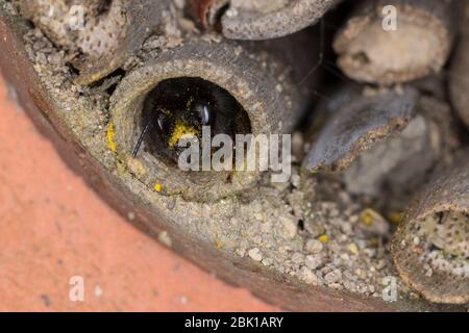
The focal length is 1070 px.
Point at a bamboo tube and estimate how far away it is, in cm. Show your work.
Pixel: (221, 80)
Endpoints: (117, 151), (313, 55)
Size in the image = sqrt((313 - 117)**2 + (151 - 55)**2) = 218 px
Actual size ~ 1.2 cm
Depth = focal length * actual size / size in the image = 1070 * 1.2 / 218 = 5.9 cm
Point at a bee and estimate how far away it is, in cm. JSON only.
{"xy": [187, 116], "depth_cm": 6.2}
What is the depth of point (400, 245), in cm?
6.1
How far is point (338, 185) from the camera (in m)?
0.072
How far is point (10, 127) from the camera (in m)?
0.055
